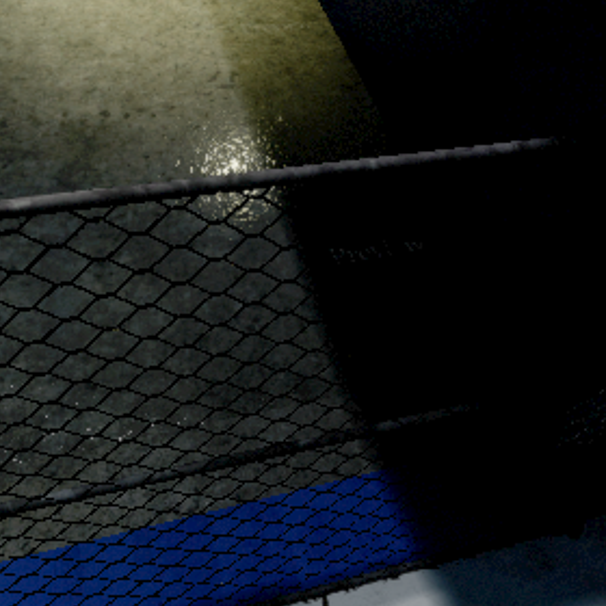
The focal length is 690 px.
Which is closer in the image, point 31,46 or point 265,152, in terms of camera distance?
point 265,152

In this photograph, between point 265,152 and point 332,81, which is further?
point 332,81

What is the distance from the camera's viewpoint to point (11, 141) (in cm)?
474

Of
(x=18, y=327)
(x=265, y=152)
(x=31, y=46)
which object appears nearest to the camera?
(x=18, y=327)

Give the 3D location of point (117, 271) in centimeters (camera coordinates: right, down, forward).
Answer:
(-112, -21, 419)

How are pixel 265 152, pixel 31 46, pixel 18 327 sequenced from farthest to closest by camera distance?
pixel 31 46, pixel 265 152, pixel 18 327

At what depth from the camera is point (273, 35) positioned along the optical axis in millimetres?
5822

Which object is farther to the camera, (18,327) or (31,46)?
(31,46)

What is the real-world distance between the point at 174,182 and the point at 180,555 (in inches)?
83.7

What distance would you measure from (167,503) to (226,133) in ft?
9.07

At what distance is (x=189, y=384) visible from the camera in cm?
380

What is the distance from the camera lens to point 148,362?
3852 mm

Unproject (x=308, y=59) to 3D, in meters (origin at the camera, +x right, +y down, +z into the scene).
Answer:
(0.04, -2.08, 5.67)

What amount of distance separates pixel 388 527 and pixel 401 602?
1.11ft

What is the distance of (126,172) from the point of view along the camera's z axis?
468 centimetres

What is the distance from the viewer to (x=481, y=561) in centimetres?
321

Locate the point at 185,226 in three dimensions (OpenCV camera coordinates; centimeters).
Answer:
(-77, -52, 445)

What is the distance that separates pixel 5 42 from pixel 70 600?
435cm

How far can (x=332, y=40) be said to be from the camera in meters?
5.87

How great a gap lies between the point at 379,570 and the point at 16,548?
1.58 meters

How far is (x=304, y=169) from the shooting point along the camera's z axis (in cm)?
160

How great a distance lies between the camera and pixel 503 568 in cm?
319

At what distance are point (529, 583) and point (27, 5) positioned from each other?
5669mm
